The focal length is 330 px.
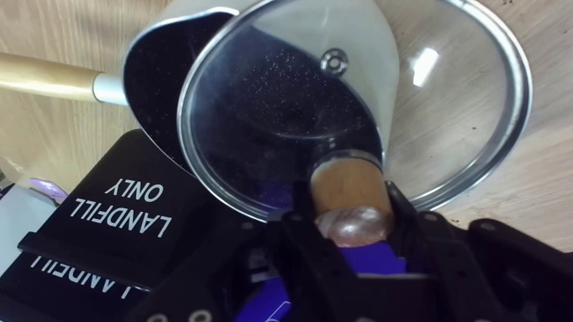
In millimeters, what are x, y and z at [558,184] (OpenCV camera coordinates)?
(209, 17, 253)

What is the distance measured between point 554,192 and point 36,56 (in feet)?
1.678

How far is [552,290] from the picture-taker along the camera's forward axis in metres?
0.097

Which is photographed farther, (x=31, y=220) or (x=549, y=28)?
(x=31, y=220)

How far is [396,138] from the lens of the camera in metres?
0.271

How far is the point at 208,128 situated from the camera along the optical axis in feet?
0.580

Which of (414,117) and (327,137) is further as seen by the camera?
(414,117)

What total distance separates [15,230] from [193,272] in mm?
979

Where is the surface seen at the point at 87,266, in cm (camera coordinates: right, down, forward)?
(-16.4, 8.6, 27.1)

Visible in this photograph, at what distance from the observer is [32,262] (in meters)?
0.292

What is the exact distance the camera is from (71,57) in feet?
1.114

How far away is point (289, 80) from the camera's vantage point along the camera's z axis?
15.9 cm

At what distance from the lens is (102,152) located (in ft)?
1.616

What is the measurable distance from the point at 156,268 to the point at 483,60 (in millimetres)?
270

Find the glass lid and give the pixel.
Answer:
(287, 99)

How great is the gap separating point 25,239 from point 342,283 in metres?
0.343

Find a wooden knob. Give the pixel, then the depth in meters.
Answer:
(352, 186), 0.147 meters

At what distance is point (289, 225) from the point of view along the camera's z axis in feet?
0.397

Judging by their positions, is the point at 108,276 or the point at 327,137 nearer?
the point at 327,137
